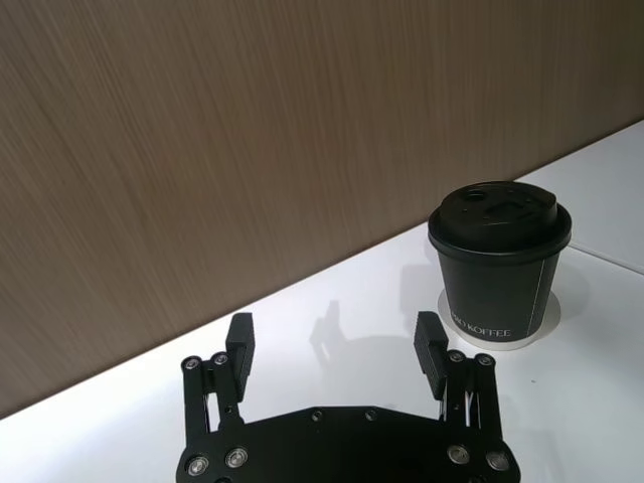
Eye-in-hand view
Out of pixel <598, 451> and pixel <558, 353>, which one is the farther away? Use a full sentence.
Looking at pixel <598, 451> and pixel <558, 353>, the one further back is pixel <558, 353>.

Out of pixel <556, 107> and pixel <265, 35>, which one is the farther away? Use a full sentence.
Looking at pixel <556, 107> and pixel <265, 35>, the one further back is pixel <556, 107>.

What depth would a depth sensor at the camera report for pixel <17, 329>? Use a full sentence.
The photo places pixel <17, 329> at a depth of 13 inches.

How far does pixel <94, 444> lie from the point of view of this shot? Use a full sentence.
The z-distance from the camera to pixel <94, 444> is 12 inches.

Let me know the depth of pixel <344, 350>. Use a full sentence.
From the viewpoint of this photo, pixel <344, 350> is 13 inches away.

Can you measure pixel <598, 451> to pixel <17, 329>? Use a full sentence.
The distance from pixel <598, 451> to pixel <17, 329> is 16 inches.

